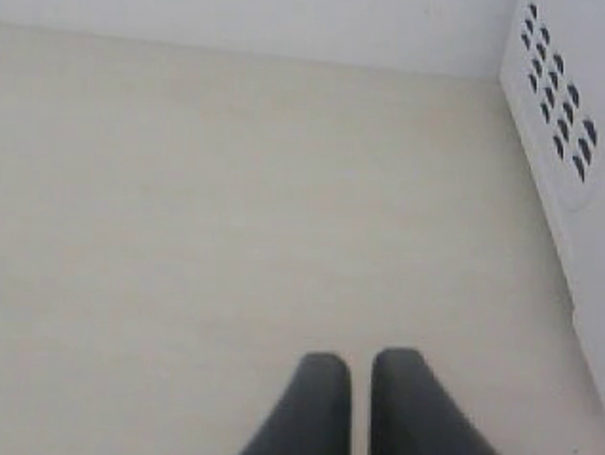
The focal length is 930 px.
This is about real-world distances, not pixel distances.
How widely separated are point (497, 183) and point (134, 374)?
24.8 cm

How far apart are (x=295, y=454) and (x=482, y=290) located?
367 millimetres

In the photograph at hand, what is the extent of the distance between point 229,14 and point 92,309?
0.27 m

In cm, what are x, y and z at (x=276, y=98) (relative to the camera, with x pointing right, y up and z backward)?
(-1.6, 8.2, -59.1)

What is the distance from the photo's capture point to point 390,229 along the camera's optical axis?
48.1cm

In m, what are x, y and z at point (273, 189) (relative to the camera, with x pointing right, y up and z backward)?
(-0.016, 0.020, -0.503)

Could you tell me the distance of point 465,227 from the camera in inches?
19.26

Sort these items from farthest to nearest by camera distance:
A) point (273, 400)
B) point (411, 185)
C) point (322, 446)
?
1. point (411, 185)
2. point (273, 400)
3. point (322, 446)

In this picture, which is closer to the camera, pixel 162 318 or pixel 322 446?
pixel 322 446

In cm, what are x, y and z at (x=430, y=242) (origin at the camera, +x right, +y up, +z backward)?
(6.6, -0.8, -47.5)

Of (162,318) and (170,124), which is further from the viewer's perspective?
(170,124)

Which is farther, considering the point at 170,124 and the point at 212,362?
the point at 170,124

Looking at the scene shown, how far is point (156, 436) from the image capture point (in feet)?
1.17

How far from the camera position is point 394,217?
49.1 centimetres

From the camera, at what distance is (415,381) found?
106 millimetres

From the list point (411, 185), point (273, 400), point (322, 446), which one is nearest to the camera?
point (322, 446)

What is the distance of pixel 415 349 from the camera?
40.7 centimetres

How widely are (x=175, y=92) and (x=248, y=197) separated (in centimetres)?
12.4

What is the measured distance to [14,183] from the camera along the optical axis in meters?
0.48

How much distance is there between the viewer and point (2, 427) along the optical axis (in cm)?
35.4

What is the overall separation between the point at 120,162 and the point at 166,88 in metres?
0.10

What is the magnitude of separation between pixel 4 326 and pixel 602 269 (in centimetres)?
25.1

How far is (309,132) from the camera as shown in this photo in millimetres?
558
